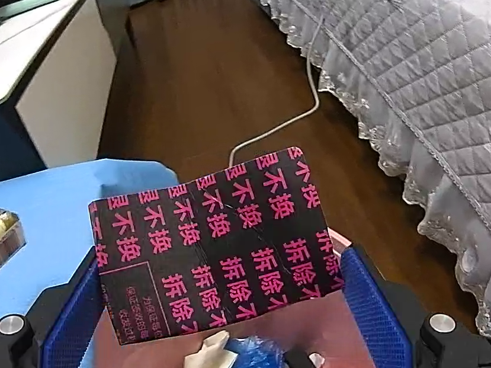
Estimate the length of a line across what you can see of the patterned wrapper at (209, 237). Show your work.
Physical size ≈ 4.6 cm
Edges: (194, 180), (232, 322)
Size in the image = √((232 - 194)² + (322 - 180)²) = 147 px
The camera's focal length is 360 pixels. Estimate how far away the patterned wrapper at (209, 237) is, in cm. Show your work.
Distance = focal length · physical size / size in the image = 360 · 4.6 / 147 = 11.3 cm
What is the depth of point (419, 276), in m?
0.536
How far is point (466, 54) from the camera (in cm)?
35.5
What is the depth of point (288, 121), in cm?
91.4
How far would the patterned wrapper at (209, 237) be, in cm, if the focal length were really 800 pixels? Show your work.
Distance = focal length · physical size / size in the image = 800 · 4.6 / 147 = 25.0 cm
